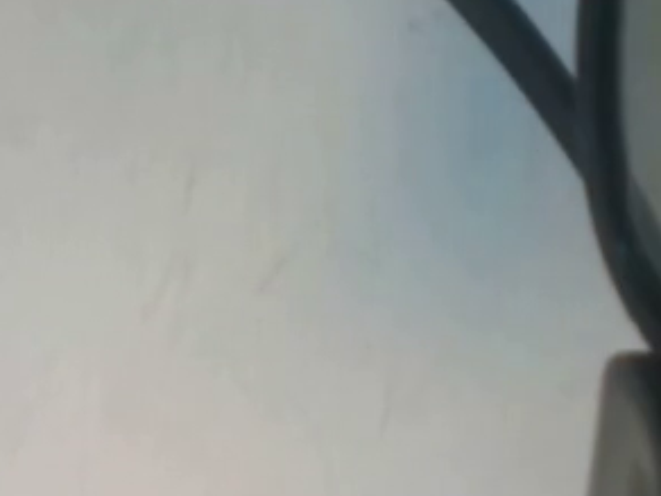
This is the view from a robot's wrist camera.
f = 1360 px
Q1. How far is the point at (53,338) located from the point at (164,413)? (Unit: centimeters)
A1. Approx. 2.1 cm

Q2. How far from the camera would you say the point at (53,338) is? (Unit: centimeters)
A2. Approx. 19.9 cm

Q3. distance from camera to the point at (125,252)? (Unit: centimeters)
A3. Approx. 19.6 cm

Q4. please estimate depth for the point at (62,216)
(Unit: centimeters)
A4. Approx. 19.3 cm

